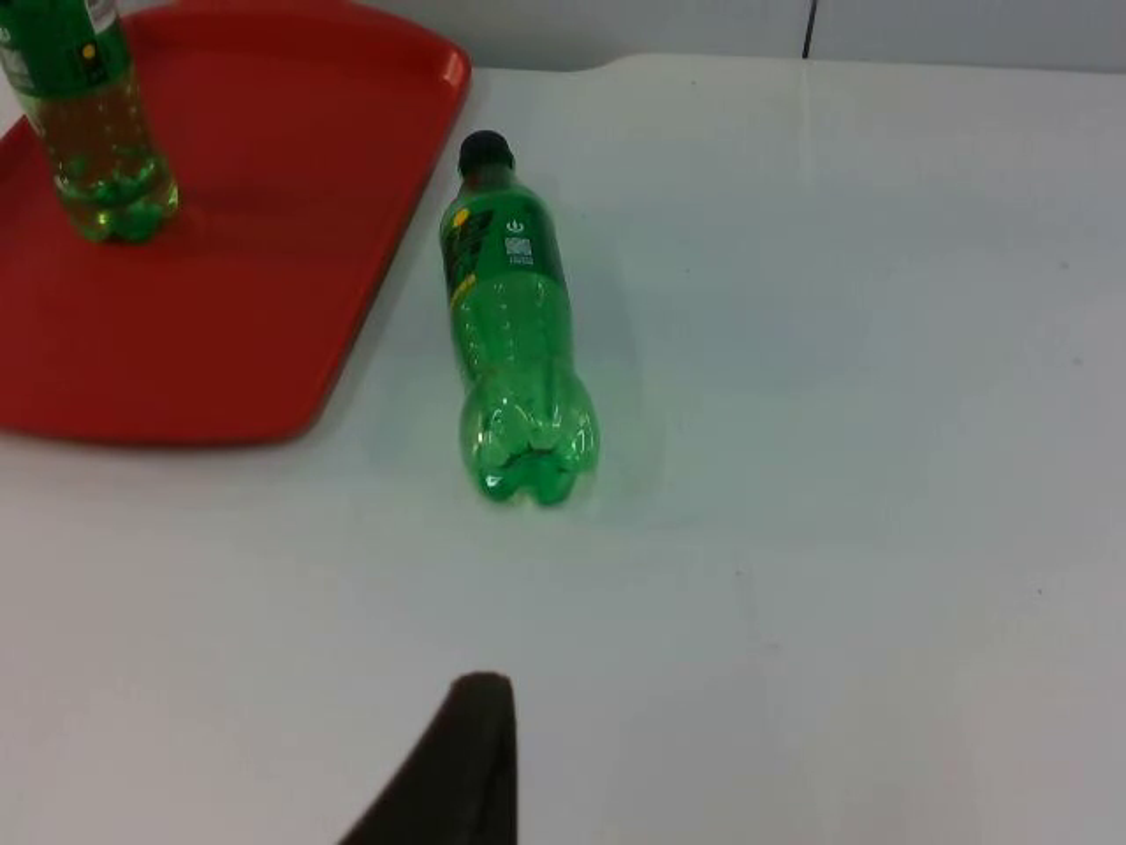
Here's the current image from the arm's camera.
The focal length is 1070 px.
I'm curious how wide the bottle seen at (x=530, y=426) is.
Answer:
5.6 centimeters
Seen from the camera, which is farther off, the bottle seen at (x=530, y=426) or the tray?
Answer:
the tray
